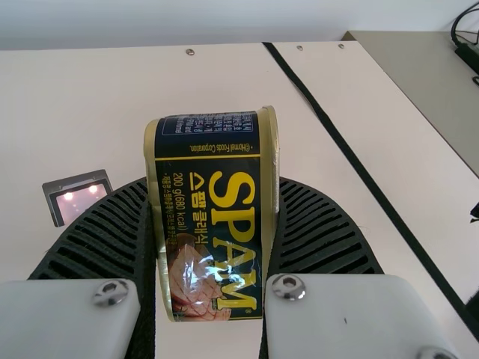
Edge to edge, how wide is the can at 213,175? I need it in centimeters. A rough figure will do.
5

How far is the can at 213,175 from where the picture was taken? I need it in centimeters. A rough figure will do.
11

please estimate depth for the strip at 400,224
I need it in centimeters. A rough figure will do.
44

